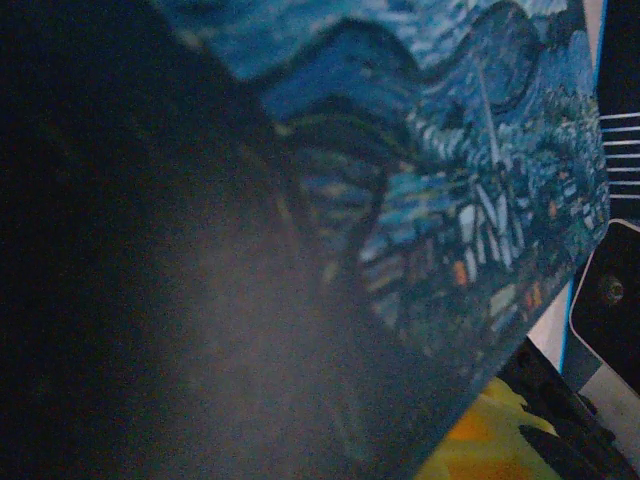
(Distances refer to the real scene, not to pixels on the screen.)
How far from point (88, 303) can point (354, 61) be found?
0.047 m

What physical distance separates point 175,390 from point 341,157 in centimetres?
3.6

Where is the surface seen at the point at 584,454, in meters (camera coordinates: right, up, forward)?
(0.072, -0.058, 0.104)

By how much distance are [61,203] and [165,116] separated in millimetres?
13

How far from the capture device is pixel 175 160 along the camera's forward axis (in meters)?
0.040

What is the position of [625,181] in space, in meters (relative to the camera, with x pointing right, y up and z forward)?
(0.422, 0.080, 0.532)

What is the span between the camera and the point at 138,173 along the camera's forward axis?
0.037 metres

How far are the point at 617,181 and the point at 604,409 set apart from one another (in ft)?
1.773

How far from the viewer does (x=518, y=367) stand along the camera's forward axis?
0.144 meters

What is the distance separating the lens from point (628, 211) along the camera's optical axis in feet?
1.734

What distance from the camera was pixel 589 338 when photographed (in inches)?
4.87

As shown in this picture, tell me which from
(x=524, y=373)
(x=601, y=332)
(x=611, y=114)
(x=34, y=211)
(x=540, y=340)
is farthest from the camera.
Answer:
(x=611, y=114)

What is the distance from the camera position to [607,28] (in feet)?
1.801

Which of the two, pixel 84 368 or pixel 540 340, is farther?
pixel 540 340

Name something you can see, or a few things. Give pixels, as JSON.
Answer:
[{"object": "painted lid", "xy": [480, 150]}]

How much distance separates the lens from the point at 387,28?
60mm

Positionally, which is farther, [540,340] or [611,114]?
[611,114]

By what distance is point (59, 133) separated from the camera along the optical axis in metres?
0.034
